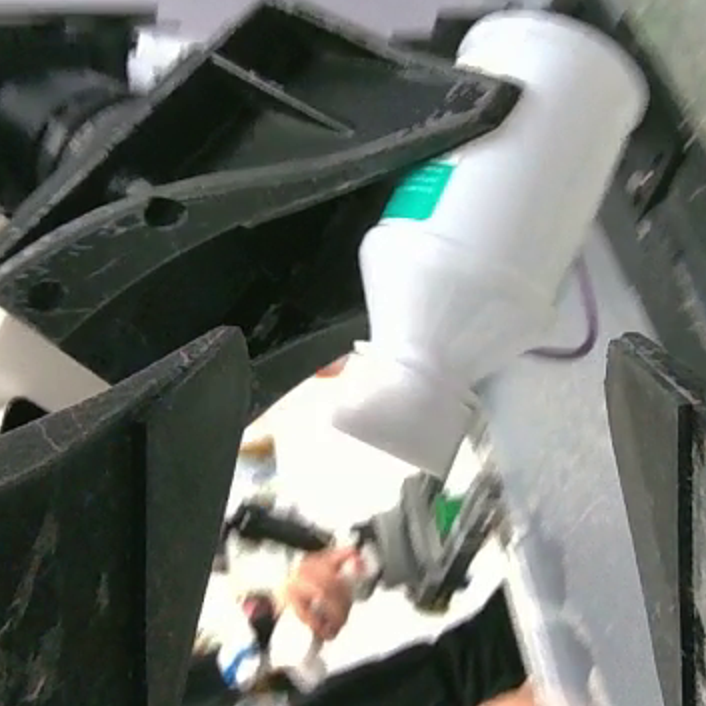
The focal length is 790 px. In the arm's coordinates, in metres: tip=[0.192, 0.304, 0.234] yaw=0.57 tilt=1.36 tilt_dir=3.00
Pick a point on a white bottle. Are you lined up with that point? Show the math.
White bottle: pixel (473, 249)
Where the gripper would land, going straight down: (466, 331)
Gap right in the image ≈ -0.005 m
Gap up in the image ≈ 0.015 m
Image right, in the arm's axes = (cos(yaw), sin(yaw)) = (cos(0.57), sin(0.57)) = (0.842, 0.540)
Image up, in the arm's axes = (-sin(yaw), cos(yaw)) = (-0.540, 0.842)
Move = gap right × image right + gap up × image up = -0.005 × (0.842, 0.540) + 0.015 × (-0.540, 0.842) = (-0.012, 0.010) m
Target = tip + move = (0.192, 0.304) + (-0.012, 0.010) = (0.180, 0.314) m
Length of the move = √((-0.012)² + 0.010²) = 0.016 m
Lined up (within 0.02 m)? 0.016 < 0.02, so yes
